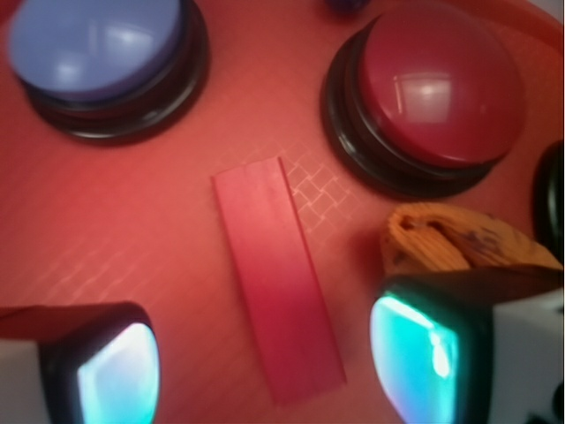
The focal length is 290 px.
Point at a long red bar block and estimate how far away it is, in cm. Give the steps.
Pixel: (276, 279)
Endpoints: (245, 165), (311, 396)
Span in the image = sqrt((311 - 245)**2 + (396 - 165)**2) = 240 px
Real span ~ 9.2 cm
Depth = focal length * real span / span in the image = 290 * 9.2 / 240 = 11.1 cm
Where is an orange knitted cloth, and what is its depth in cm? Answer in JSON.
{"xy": [459, 238], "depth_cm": 8.9}
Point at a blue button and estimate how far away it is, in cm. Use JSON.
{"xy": [98, 54], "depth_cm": 10.0}
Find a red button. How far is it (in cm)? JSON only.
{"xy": [433, 89], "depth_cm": 10.4}
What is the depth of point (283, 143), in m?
0.134
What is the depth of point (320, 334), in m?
0.109
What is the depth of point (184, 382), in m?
0.117
